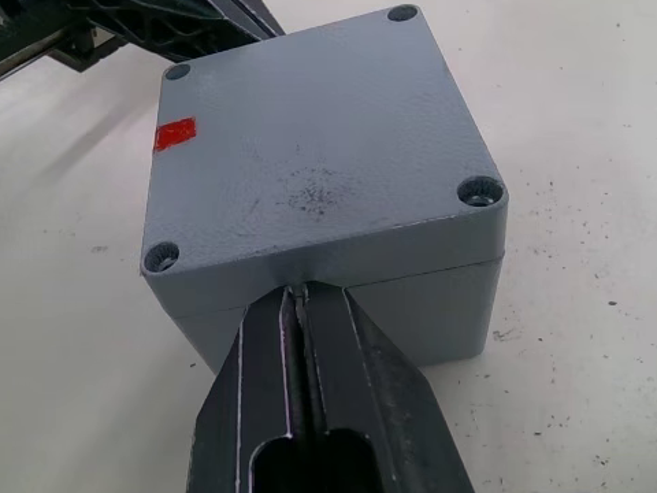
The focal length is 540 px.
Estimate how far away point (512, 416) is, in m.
0.129
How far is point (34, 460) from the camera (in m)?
0.141
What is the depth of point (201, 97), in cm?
13.0
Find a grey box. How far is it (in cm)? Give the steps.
Pixel: (320, 151)
Edges: (150, 193), (500, 182)
Span in pixels = sqrt((500 - 150)^2 + (193 - 182)^2) = 350 px
Actual span ≈ 6.7 cm
Depth = focal length * actual span / span in pixels = 540 * 6.7 / 350 = 10.3 cm
